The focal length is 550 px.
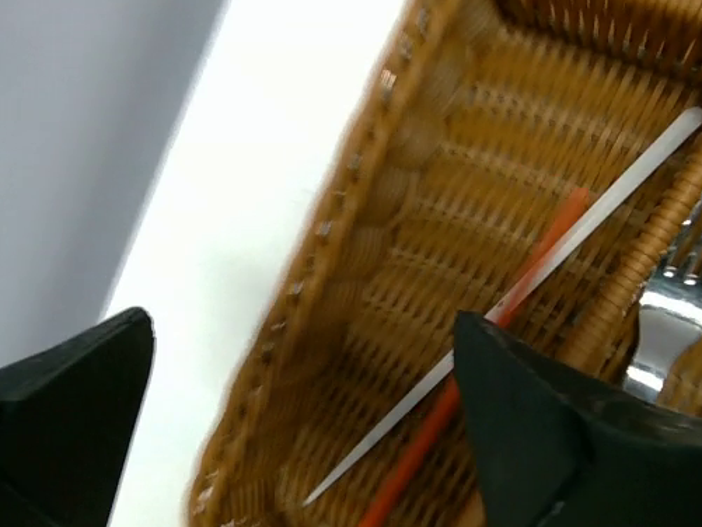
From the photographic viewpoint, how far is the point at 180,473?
31.5 centimetres

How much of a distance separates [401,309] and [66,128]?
0.20 m

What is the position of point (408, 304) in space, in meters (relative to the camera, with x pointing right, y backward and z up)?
(0.026, -0.250, -0.019)

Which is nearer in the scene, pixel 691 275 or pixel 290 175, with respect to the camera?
pixel 691 275

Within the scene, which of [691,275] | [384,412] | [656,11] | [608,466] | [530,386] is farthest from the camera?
[384,412]

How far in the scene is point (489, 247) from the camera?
0.774 ft

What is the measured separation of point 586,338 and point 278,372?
0.376 feet

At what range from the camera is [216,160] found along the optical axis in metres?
0.30

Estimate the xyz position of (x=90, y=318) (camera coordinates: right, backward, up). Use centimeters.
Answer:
(-16.7, -34.3, -3.6)

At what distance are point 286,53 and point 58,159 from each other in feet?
0.46

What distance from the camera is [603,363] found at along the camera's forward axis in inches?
8.54

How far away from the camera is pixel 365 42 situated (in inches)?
10.25

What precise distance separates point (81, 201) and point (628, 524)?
32.9cm

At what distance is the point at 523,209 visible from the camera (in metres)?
0.23

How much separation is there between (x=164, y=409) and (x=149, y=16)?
0.737ft

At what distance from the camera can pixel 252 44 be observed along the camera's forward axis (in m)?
0.28

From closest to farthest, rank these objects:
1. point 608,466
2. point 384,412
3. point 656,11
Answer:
1. point 608,466
2. point 656,11
3. point 384,412

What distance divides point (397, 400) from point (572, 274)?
0.09 meters

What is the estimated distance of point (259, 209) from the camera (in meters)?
0.29

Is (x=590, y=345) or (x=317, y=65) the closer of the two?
(x=590, y=345)

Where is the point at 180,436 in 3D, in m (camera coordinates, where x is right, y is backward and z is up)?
(-0.099, -0.314, -0.100)

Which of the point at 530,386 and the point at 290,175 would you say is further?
the point at 290,175

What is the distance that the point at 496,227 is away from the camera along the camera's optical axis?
23.3 cm
